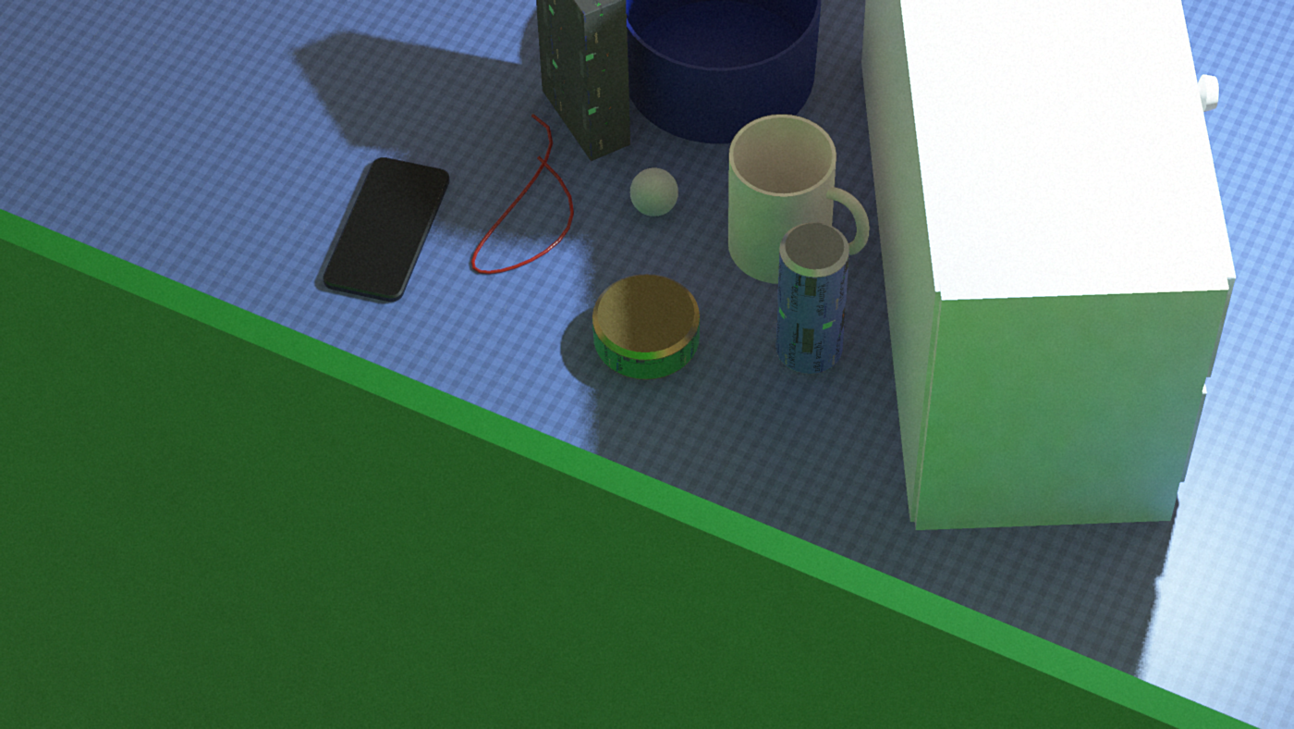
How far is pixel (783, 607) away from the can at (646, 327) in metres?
0.59 m.
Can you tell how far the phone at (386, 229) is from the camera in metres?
2.31 m.
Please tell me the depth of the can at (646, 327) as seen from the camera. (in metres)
2.22 m.
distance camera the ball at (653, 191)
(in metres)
2.30 m.
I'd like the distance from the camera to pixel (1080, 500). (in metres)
2.12 m.
